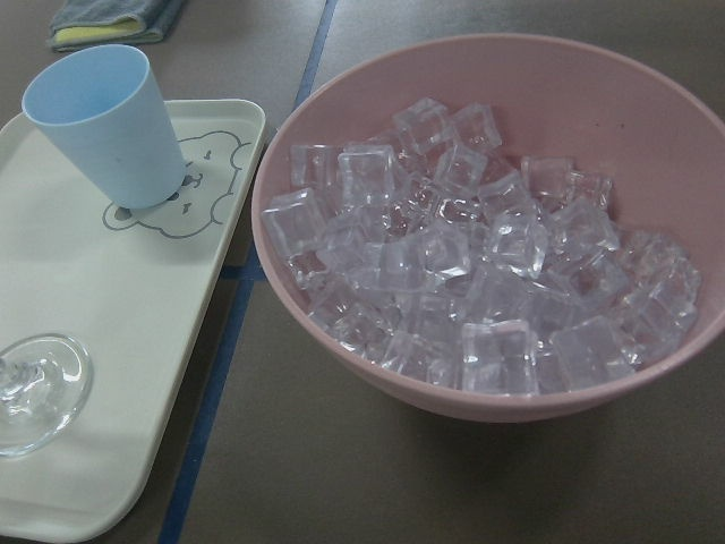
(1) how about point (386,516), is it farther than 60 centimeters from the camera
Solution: No.
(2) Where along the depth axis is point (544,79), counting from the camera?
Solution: 27.4 centimeters.
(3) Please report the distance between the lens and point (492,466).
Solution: 24.5 centimeters.
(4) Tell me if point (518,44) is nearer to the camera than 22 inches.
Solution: Yes.
